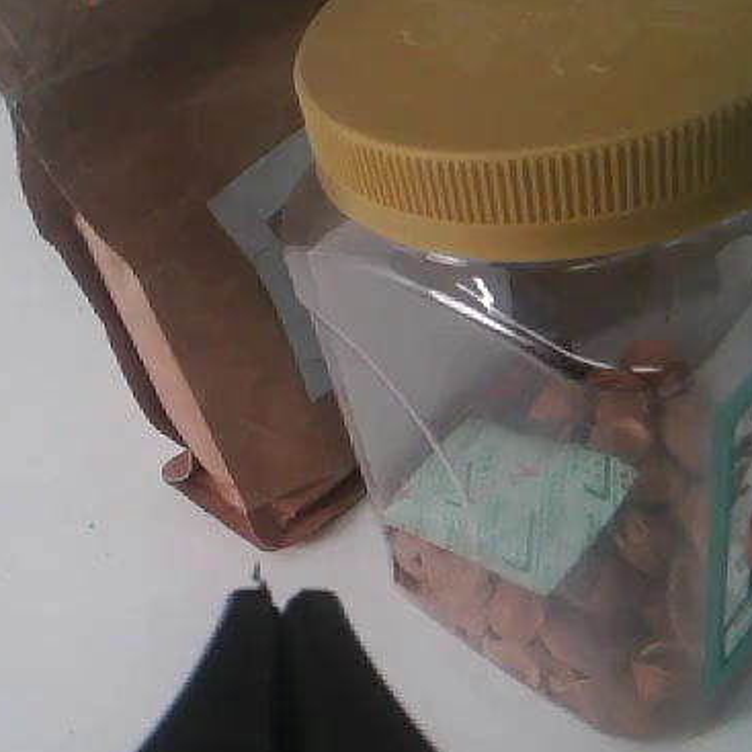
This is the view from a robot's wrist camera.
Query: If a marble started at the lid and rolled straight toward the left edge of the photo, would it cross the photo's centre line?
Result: Yes.
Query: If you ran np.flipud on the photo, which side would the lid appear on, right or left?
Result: Right.
